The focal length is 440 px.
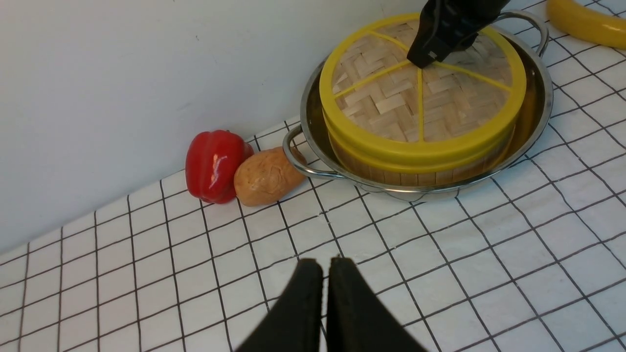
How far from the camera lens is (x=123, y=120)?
1.711ft

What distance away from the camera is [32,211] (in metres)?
0.563

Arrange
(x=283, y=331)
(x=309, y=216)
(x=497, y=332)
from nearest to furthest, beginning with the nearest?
(x=283, y=331) < (x=497, y=332) < (x=309, y=216)

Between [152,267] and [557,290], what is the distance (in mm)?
425

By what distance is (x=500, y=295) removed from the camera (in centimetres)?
41.3

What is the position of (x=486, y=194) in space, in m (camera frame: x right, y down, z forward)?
(0.185, 0.014, 0.475)

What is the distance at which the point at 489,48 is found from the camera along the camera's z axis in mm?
477

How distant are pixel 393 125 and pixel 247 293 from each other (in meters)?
0.235

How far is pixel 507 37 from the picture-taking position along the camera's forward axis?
0.508 m

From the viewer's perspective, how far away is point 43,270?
0.551 metres

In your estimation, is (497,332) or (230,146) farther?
(230,146)

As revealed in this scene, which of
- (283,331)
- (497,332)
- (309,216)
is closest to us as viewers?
(283,331)

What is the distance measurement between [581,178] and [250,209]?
1.192 ft

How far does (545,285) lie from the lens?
408 mm

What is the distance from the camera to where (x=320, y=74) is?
543 millimetres

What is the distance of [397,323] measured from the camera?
84 millimetres

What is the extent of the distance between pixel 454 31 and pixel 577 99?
0.709 feet

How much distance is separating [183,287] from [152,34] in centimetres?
27.5

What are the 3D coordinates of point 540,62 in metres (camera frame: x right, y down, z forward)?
(0.244, -0.129, 0.480)

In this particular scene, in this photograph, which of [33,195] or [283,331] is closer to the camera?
[283,331]

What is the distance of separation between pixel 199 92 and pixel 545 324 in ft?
1.436

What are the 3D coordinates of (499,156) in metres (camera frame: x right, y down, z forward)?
(0.189, -0.026, 0.453)

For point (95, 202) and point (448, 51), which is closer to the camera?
point (448, 51)
